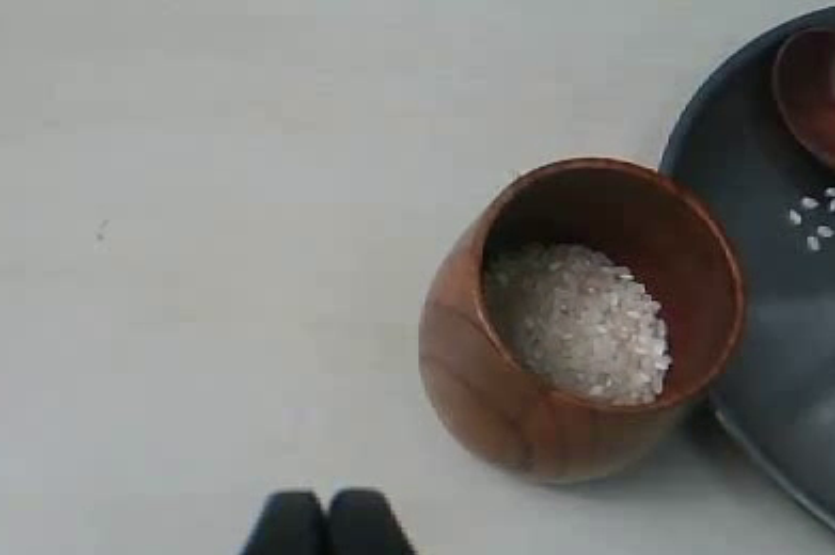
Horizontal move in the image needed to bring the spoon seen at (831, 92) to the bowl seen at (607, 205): left.
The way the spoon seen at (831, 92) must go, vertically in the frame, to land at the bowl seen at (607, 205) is down.
